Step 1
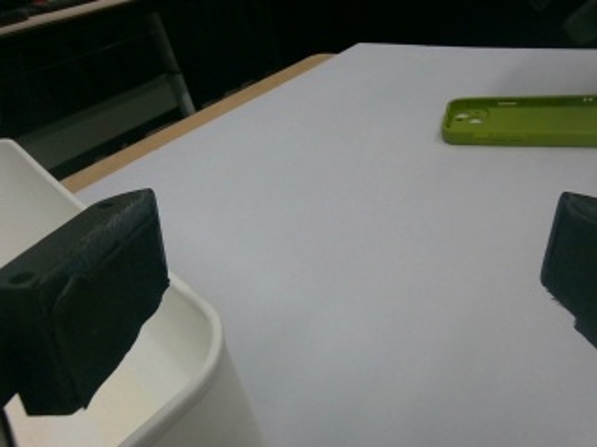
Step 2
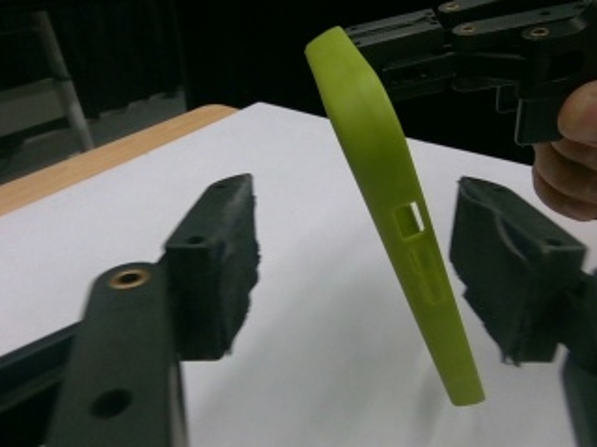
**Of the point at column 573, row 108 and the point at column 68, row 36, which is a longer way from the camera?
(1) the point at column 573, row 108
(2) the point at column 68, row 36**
2

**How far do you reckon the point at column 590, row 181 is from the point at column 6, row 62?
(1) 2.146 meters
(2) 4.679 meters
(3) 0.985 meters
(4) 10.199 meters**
1

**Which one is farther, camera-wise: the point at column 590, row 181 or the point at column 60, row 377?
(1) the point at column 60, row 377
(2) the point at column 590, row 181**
2

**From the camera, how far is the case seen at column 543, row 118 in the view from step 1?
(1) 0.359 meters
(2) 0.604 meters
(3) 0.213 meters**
1

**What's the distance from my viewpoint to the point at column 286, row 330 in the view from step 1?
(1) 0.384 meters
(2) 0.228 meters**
2

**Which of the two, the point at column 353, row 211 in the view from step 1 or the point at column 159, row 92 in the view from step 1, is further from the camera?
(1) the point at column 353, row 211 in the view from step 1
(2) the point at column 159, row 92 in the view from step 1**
2

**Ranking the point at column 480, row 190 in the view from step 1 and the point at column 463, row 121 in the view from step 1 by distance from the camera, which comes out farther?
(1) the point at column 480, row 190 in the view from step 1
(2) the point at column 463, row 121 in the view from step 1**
2

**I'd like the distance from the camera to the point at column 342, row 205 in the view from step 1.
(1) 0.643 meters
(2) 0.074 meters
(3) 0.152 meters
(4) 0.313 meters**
4

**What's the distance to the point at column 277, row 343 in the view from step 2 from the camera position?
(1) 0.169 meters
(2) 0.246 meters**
2

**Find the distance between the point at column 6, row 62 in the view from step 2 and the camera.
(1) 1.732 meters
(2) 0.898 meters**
1

